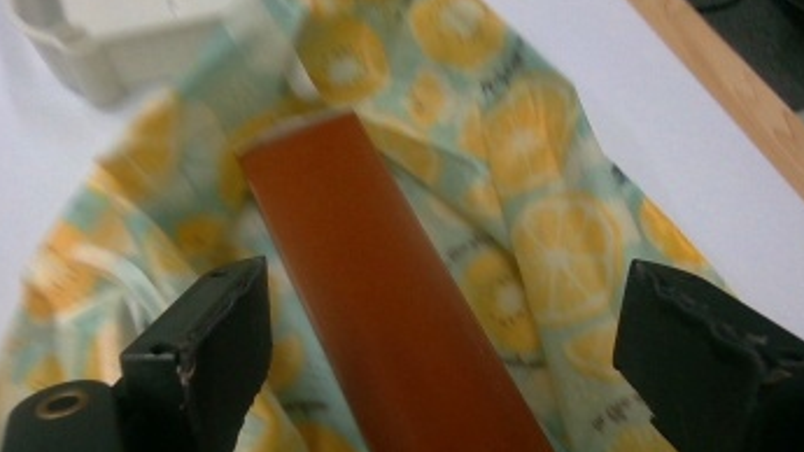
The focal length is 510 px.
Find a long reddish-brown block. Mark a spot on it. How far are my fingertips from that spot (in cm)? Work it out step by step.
Where the fingertips would meet: pixel (433, 297), depth: about 11.2 cm
Long reddish-brown block: pixel (402, 339), depth: about 16.0 cm
Forward = object depth - fingertip depth = 16.0 - 11.2 = 4.8 cm
Right of the fingertips: about -0.6 cm
Down from the fingertips: about 1.6 cm
Straight-line distance = sqrt(forward^2 + right^2 + down^2) = sqrt(4.8^2 + (-0.6)^2 + 1.6^2) = 5.1 cm
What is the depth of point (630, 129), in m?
0.297
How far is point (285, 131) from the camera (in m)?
0.190
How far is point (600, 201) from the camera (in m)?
0.173
